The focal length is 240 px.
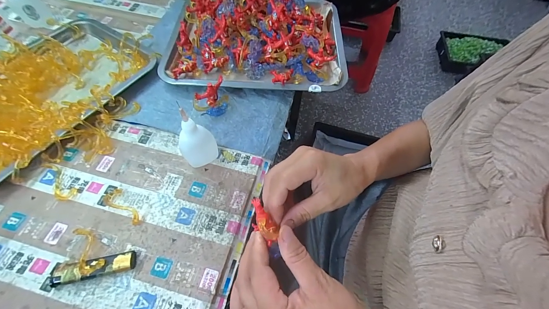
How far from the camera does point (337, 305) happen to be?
0.620ft

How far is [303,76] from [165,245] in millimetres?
310

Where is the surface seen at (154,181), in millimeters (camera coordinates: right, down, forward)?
(-160, 36, 316)

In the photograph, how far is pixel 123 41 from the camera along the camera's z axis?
1.383 feet

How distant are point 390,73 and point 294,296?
61.05 inches

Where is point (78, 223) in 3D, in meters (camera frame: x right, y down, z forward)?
(-0.237, 0.083, 0.286)

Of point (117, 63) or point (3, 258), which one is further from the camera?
point (117, 63)

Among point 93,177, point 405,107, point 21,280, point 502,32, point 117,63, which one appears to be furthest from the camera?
point 502,32

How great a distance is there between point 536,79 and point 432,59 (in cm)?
165.2

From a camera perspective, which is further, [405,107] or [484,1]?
[484,1]

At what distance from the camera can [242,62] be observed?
1.293ft

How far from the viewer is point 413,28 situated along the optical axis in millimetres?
1650

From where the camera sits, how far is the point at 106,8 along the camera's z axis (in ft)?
1.609

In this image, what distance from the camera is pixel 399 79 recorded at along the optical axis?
1420mm

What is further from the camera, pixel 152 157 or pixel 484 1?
pixel 484 1

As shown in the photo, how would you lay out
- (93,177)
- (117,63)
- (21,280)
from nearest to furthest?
(21,280), (93,177), (117,63)

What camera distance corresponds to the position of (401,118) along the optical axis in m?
1.288

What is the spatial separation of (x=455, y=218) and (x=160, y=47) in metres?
0.516

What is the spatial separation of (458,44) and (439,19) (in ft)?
1.246

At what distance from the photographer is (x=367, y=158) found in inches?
11.13

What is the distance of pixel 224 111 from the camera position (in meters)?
0.372

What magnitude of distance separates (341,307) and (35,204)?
1.212 feet

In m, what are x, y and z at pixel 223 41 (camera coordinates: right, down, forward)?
(-0.086, -0.190, 0.400)
